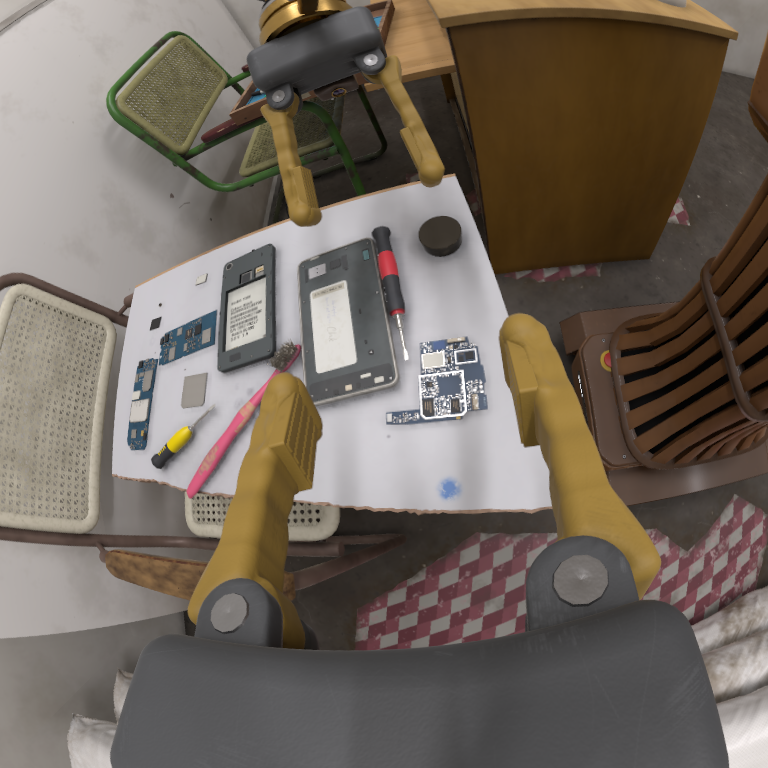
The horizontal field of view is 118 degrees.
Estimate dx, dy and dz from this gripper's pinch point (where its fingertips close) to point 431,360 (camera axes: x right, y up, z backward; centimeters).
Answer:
(2.8, 1.6, -13.9)

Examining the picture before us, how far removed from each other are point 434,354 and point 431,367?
1.0 cm

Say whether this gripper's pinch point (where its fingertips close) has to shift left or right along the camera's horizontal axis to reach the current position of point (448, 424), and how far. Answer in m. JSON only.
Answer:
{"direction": "right", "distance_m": 0.038}

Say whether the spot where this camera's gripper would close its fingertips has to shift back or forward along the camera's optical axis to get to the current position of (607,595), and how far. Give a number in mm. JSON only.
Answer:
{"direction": "back", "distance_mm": 93}

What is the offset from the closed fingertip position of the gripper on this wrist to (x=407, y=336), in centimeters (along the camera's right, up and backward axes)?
(1.1, 3.6, -15.5)

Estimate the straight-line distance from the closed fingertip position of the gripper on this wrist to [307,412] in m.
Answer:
0.038

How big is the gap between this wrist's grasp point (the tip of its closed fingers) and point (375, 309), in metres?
0.175

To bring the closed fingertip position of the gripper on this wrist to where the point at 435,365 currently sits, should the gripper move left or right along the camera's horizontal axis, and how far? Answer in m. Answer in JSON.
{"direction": "right", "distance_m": 0.031}

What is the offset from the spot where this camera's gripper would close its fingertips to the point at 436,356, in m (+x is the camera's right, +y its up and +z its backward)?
(0.032, 0.019, -0.139)

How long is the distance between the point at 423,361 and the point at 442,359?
0.047 feet

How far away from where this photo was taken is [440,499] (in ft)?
0.812

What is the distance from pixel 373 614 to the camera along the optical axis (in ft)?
2.828

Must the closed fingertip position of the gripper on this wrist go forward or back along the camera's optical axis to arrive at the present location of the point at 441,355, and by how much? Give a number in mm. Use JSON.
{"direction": "forward", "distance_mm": 138}

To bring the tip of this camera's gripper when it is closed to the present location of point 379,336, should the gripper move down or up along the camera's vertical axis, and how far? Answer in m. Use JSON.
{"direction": "up", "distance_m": 0.036}

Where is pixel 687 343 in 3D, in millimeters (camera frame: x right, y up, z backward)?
(508, 68, -475)

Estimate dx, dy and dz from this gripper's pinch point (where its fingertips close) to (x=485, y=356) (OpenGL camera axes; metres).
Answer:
(0.067, 0.019, -0.131)

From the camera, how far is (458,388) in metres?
0.264

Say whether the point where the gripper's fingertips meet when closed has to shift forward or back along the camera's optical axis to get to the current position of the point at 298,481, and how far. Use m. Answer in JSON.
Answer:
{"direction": "back", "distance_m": 0.021}

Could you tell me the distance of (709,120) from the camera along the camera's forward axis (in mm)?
921
